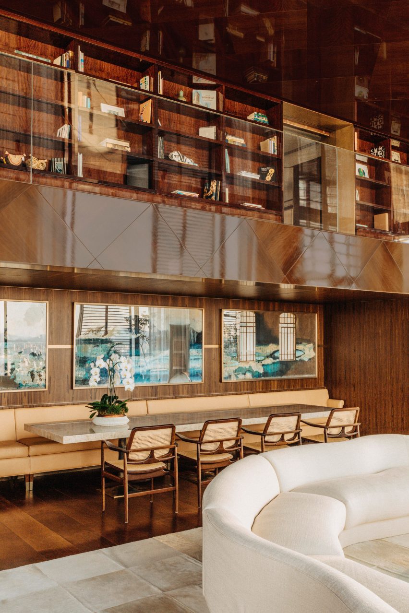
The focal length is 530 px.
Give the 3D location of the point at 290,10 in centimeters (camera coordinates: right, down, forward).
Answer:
(74, -255, 457)

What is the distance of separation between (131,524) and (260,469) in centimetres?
158

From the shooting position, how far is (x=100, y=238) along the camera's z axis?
4.73m

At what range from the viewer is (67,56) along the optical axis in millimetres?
6004

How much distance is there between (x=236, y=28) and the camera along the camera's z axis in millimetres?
5062

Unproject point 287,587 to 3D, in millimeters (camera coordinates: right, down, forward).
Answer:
(289, 982, 1856)

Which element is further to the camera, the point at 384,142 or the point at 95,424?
the point at 384,142

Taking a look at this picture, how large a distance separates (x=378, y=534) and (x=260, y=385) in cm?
437

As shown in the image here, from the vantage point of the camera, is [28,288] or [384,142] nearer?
[28,288]

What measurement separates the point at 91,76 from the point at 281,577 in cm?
587

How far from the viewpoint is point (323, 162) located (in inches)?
262

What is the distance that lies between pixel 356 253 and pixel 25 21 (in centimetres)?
462

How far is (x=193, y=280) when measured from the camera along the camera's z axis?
18.6ft

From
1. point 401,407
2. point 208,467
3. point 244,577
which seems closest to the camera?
point 244,577

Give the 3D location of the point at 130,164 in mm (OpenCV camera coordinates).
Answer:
(-703, -1353, 5066)

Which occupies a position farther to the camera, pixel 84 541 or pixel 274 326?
pixel 274 326

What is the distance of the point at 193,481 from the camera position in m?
5.34

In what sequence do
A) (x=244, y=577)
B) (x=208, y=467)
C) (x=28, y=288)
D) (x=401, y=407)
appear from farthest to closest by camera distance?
(x=401, y=407) → (x=28, y=288) → (x=208, y=467) → (x=244, y=577)

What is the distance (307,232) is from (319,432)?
370 centimetres

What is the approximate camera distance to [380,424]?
27.7 feet

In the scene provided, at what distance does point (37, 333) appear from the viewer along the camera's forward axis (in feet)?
21.0

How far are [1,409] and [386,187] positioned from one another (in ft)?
18.4

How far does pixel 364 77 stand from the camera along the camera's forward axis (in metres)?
5.95
